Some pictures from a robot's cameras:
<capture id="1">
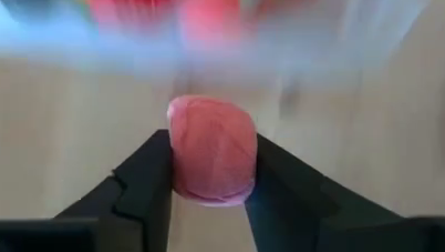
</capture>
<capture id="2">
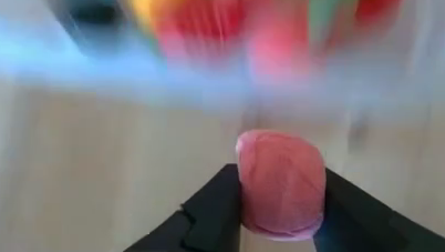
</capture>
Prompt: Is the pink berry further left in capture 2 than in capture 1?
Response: no

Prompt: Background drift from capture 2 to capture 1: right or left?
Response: left

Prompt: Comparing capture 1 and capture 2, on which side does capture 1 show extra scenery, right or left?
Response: right

